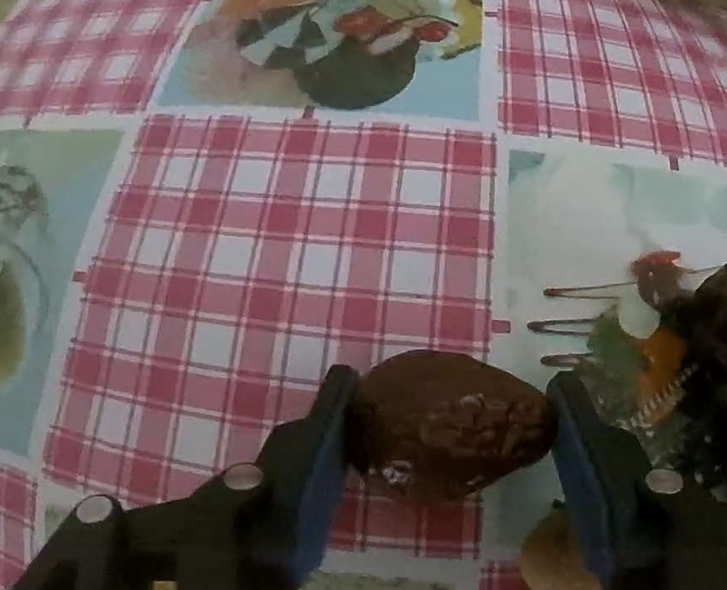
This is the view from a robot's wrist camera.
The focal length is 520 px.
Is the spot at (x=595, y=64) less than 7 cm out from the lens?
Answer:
Nope.
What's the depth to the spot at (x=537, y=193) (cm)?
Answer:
About 14.5 cm from the camera.
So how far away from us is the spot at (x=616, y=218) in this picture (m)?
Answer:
Looks like 0.141 m.
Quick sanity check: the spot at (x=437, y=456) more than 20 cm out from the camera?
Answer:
Nope.
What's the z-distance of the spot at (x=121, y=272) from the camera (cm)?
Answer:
Approximately 14.4 cm.
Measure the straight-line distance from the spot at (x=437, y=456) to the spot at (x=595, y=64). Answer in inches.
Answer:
~6.0 in
